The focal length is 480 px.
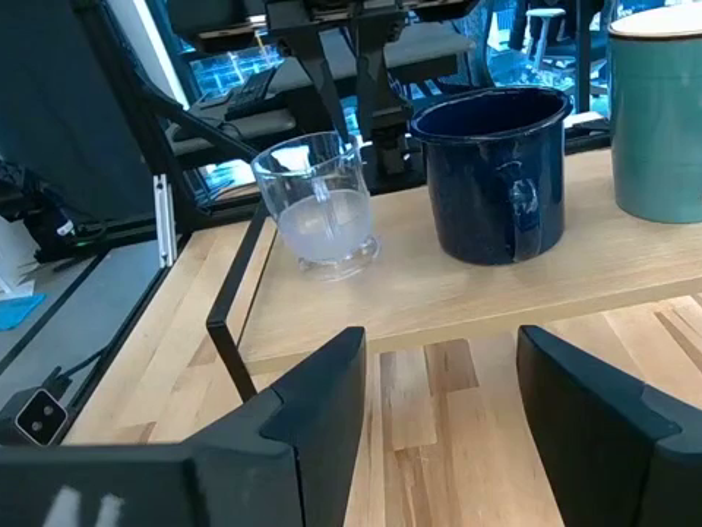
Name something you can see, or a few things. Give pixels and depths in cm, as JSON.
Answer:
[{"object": "shelf", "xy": [540, 286], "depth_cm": 27.5}, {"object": "large mug", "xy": [686, 109], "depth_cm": 24.8}]

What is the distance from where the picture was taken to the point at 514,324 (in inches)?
10.47

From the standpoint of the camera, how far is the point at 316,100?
1095 mm

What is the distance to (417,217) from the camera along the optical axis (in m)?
0.389

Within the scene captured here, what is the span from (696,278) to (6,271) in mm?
3472

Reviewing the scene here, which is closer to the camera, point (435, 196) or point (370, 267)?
point (435, 196)

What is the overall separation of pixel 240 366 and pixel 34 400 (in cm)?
30.4

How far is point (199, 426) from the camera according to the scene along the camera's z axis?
18.04 inches

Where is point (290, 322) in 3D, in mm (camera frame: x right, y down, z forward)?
(-38, 38, 309)

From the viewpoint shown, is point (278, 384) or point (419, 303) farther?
point (419, 303)

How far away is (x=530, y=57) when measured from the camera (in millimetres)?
3362

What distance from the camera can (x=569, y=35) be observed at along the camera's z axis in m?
3.194

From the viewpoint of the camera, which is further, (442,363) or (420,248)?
(442,363)

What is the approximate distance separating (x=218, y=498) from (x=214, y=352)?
0.535m

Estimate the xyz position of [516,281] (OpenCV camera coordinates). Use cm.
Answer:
(10.3, 1.1, 28.5)

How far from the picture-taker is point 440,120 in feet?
1.071

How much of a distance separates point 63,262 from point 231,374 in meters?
0.754

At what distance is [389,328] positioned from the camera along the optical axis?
27.9cm
